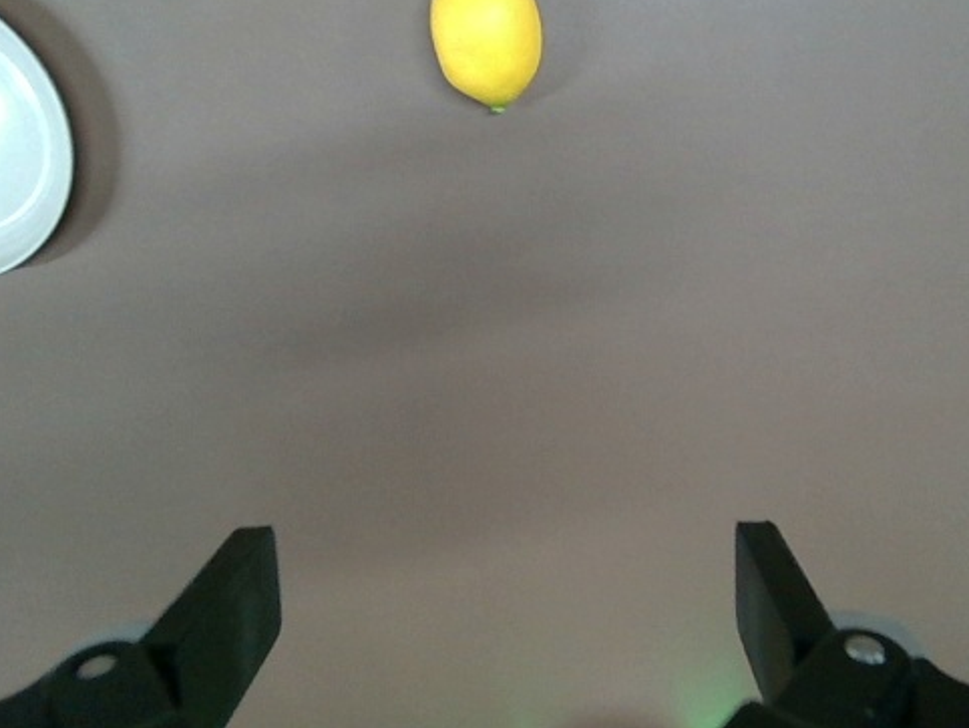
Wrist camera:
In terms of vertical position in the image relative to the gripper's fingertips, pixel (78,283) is further up.
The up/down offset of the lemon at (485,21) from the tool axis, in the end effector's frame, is 6.1 inches up.
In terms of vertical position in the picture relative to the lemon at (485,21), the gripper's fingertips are further down.
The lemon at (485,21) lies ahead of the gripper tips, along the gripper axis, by 11.5 inches.
